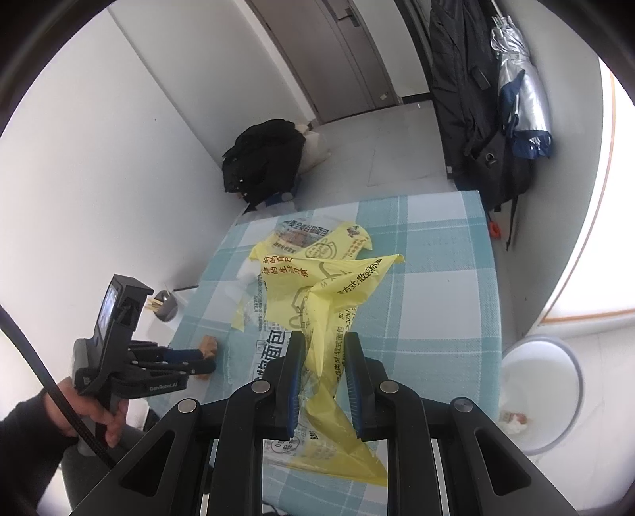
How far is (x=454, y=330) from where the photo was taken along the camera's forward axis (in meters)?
0.18

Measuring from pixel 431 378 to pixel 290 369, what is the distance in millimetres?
138

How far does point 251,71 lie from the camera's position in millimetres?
1365

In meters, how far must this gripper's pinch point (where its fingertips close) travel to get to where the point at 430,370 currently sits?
0.10

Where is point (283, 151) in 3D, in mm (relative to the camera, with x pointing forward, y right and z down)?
(1063, -199, -601)

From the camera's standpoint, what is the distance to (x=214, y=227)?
3.851 ft

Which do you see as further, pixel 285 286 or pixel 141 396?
pixel 141 396

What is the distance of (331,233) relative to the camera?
0.915 ft

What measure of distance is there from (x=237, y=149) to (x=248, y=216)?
35.9cm

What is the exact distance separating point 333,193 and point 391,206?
965 millimetres

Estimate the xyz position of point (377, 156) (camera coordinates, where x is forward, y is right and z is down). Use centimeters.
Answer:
(128.6, 30.8, -69.1)

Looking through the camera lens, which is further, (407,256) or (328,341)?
(407,256)

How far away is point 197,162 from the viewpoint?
105.4 centimetres

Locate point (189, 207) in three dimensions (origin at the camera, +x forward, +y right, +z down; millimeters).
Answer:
(1031, -660, -330)

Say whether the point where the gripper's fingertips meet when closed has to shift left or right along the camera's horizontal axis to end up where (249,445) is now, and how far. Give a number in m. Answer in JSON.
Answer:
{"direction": "left", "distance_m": 0.020}

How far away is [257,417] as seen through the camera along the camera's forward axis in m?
0.06

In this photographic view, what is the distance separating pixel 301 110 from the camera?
2.04 meters

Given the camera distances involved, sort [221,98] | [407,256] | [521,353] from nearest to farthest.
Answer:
1. [407,256]
2. [521,353]
3. [221,98]

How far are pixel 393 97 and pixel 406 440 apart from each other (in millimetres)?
2506

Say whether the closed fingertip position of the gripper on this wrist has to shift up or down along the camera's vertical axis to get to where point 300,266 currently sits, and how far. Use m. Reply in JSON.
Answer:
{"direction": "up", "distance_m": 0.041}

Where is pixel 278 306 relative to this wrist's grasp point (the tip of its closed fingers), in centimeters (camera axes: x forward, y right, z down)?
(0.0, -2.6, -2.0)

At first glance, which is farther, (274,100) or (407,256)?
(274,100)

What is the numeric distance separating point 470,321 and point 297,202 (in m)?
1.24

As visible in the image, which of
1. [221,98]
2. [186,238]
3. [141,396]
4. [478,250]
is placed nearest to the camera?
[141,396]

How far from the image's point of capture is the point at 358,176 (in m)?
1.22

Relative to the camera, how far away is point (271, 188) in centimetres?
109.8

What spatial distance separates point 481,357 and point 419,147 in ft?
4.46
